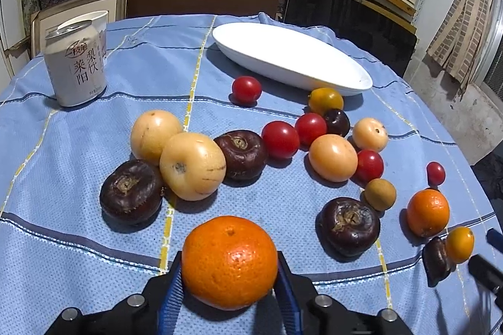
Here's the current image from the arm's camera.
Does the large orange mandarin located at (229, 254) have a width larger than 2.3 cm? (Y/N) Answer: Y
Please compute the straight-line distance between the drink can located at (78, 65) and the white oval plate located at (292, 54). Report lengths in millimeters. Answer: 334 mm
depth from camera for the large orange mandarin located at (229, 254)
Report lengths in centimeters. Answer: 9.2 cm
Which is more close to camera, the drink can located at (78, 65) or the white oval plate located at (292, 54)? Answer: the drink can
